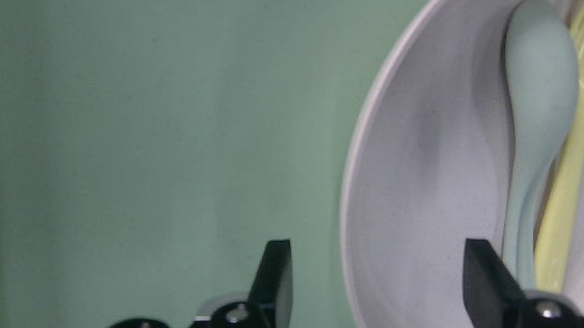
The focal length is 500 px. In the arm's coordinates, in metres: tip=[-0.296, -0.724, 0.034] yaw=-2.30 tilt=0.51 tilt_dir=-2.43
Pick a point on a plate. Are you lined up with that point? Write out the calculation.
Plate: pixel (431, 158)
Going straight down, the gripper lands at: (342, 235)
Gap right in the picture ~ 0.042 m
Gap up in the picture ~ 0.022 m
Picture right, in the arm's axes = (cos(yaw), sin(yaw)) = (cos(-2.30), sin(-2.30)) = (-0.666, -0.746)
Picture up, in the arm's axes = (-sin(yaw), cos(yaw)) = (0.746, -0.666)
Move = gap right * picture right + gap up * picture up = 0.042 * (-0.666, -0.746) + 0.022 * (0.746, -0.666) = (-0.012, -0.046) m
Goal = tip + move = (-0.296, -0.724) + (-0.012, -0.046) = (-0.308, -0.770) m
Distance to move = sqrt((-0.012)**2 + (-0.046)**2) = 0.048 m
Lined up (within 0.02 m)? 0.048 >= 0.02, so no
